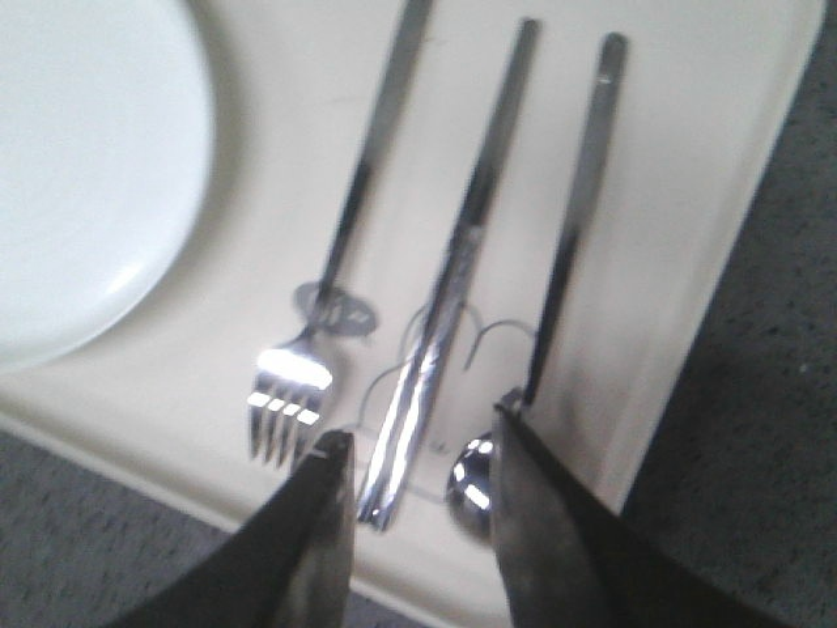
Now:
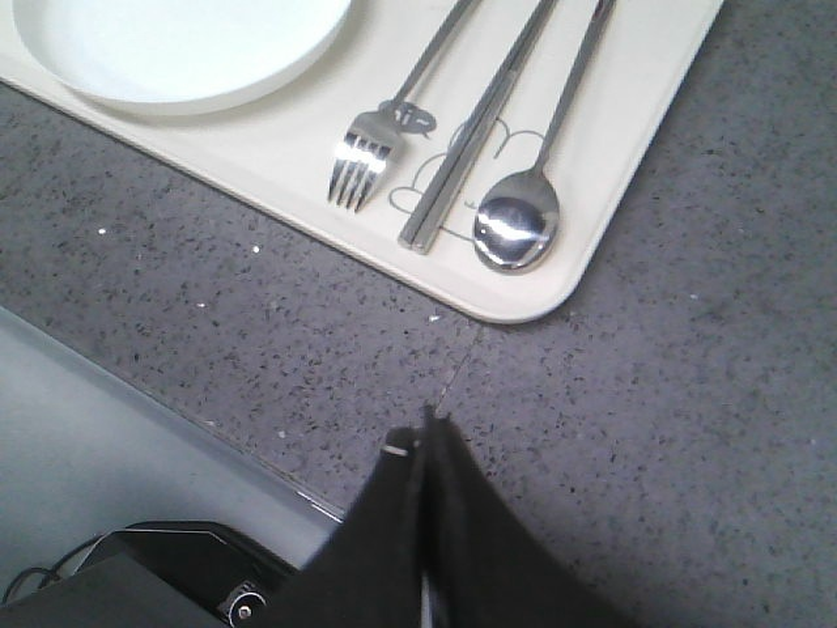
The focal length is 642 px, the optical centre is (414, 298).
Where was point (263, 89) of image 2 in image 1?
[131, 302]
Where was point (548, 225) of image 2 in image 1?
hidden
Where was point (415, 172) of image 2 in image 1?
[360, 398]
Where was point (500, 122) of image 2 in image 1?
[467, 309]
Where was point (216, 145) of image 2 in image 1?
[92, 386]
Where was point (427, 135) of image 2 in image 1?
[369, 338]
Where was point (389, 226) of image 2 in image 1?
hidden
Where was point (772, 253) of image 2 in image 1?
out of view
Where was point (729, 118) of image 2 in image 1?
[805, 266]
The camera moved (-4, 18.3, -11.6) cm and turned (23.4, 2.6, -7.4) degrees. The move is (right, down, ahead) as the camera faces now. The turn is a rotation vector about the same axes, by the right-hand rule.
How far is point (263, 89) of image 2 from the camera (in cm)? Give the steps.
Same point in image 1: (131, 302)
Lens distortion: small
Without the rotation = (131, 302) rotated by (-23.4, -2.6, 7.4) degrees = (55, 538)
Disparity in y = 538 - 89 = 449 px
Pixels from centre = 538 - 298 = 240 px
Depth = (focal length * move down - pixels from centre * move ahead) / disparity = (642 * 18.3 - 240 * (-11.6)) / 449 = (11748.6 - (-2784)) / 449 = 14532.6 / 449 = 32.4 cm
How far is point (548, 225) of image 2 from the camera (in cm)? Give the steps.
Same point in image 1: hidden, so can't triangulate
Estimated depth ≈ 28.8 cm
